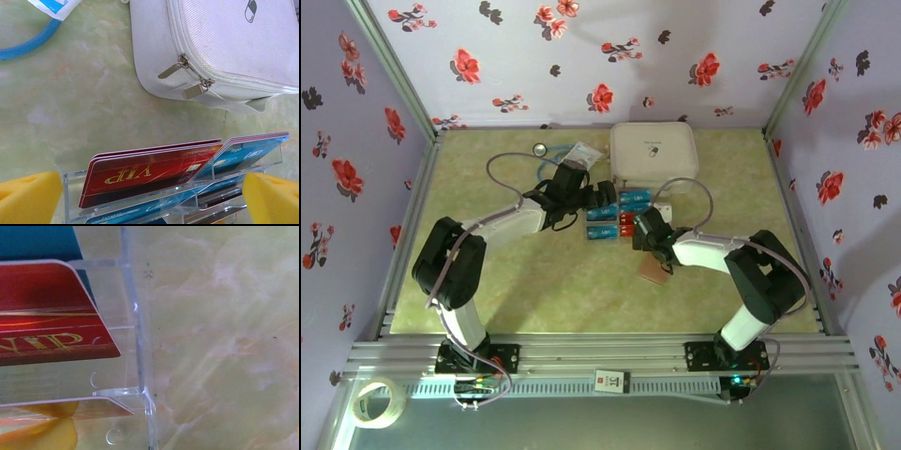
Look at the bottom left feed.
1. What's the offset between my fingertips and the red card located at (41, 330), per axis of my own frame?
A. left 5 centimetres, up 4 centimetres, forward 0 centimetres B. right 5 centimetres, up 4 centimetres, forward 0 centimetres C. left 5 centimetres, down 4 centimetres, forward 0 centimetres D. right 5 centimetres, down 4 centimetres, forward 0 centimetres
A.
